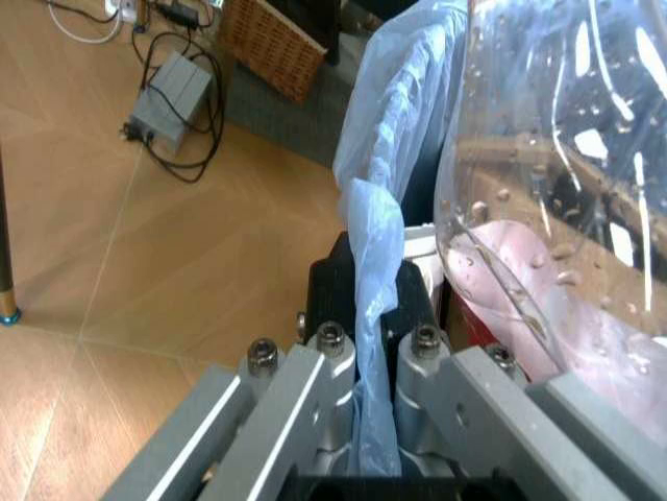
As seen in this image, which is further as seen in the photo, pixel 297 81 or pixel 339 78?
pixel 339 78

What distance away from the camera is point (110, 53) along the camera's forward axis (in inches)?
40.00

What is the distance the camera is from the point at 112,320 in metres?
0.761

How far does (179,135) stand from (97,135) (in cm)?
20.8

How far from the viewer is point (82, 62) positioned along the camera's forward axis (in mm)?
967

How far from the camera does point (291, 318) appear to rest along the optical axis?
95.0 centimetres

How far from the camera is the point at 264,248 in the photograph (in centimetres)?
99.8

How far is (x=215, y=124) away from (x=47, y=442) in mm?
751

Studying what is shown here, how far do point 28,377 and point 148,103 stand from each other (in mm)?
586

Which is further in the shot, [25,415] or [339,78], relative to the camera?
[339,78]

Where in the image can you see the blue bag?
(380, 240)

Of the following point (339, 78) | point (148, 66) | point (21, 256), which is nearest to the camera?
point (21, 256)

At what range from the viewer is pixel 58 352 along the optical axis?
699mm

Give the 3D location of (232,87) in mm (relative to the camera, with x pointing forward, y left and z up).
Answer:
(1058, 312, 389)

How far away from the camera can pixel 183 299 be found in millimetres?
847

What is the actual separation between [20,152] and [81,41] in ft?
1.124

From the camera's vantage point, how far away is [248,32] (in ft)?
3.225

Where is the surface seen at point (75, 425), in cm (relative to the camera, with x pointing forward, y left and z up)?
(66.8, 51.4, -26.0)
